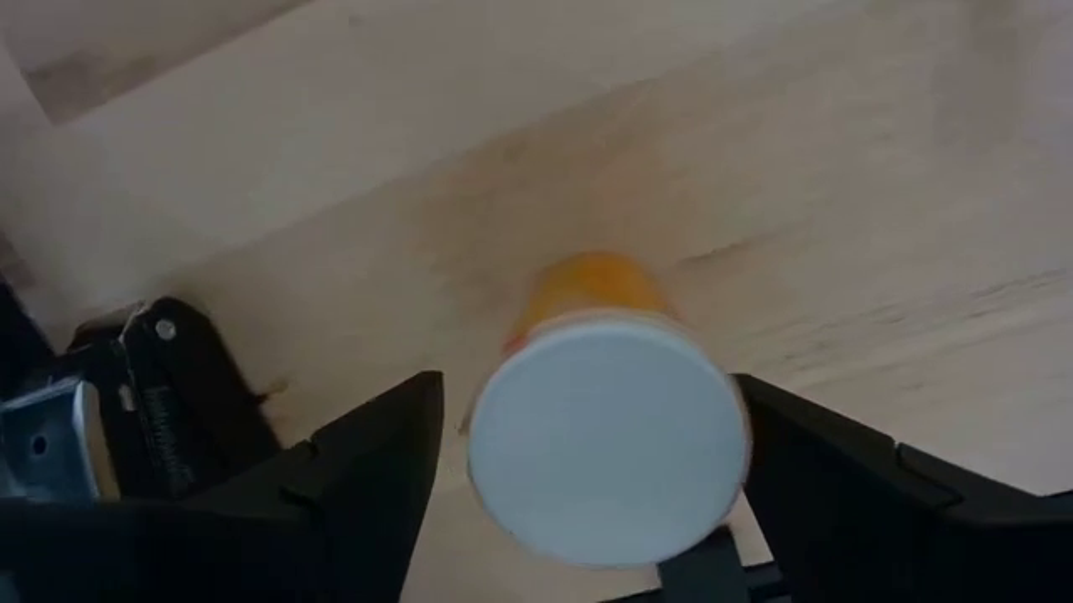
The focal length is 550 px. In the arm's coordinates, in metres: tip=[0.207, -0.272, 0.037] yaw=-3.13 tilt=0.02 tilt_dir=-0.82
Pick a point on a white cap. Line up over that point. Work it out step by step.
White cap: pixel (609, 432)
Spot straight below the gripper: (590, 401)
Gap right in the image ≈ 0.000 m
Gap up in the image ≈ 0.011 m (measured in the arm's xy plane; from this camera angle, the point appears below the landing spot)
Image right, in the arm's axes = (cos(yaw), sin(yaw)) = (cos(-3.13), sin(-3.13)) = (-1.000, -0.012)
Image up, in the arm's axes = (-sin(yaw), cos(yaw)) = (0.012, -1.000)
Move = gap right × image right + gap up × image up = 0.000 × (-1.000, -0.012) + 0.011 × (0.012, -1.000) = (0.000, -0.011) m
Goal = tip + move = (0.207, -0.272) + (0.000, -0.011) = (0.207, -0.283) m
Distance to move = √(0.000² + (-0.011)²) = 0.011 m
Lined up before the move (within 0.02 m)? 0.011 < 0.02, so yes
